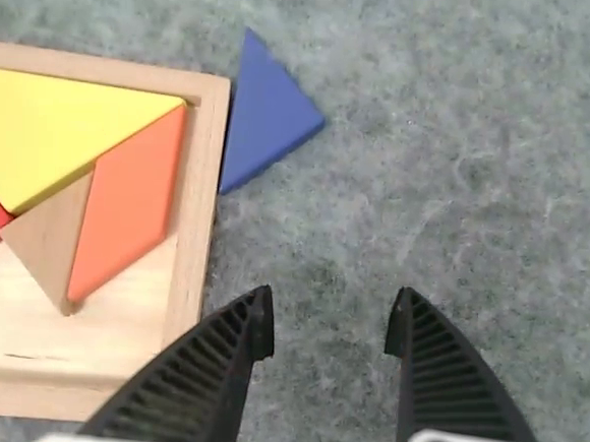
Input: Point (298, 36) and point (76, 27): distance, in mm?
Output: Best guess: 85 mm.
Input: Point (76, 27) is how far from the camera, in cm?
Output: 17.7 cm from the camera.
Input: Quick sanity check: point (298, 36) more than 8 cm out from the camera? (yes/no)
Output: yes
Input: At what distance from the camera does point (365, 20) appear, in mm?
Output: It's 194 mm away.
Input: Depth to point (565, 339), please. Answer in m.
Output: Maybe 0.173 m.
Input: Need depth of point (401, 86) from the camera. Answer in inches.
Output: Its depth is about 7.4 in.
